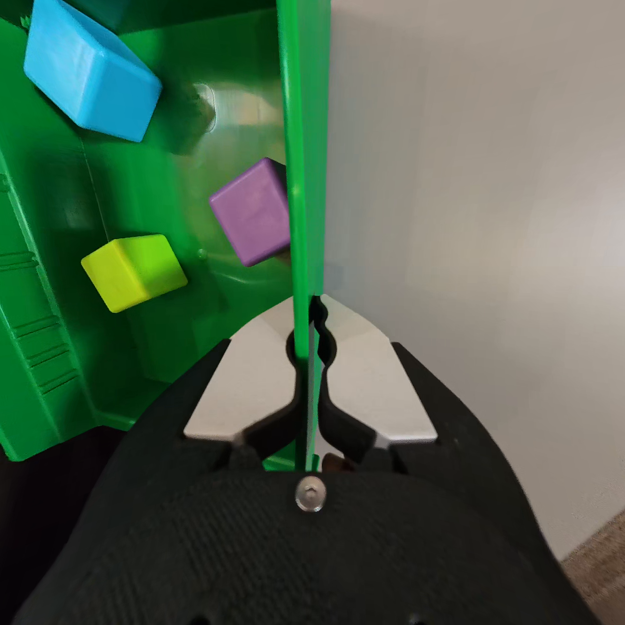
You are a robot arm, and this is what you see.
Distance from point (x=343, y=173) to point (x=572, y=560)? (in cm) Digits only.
177.2
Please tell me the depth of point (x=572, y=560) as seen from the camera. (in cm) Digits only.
107.5
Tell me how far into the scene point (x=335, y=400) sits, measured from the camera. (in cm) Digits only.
7.4
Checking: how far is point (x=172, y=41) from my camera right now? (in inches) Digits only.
5.8
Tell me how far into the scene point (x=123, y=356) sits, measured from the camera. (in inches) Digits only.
9.2
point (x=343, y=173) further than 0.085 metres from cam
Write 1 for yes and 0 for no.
1
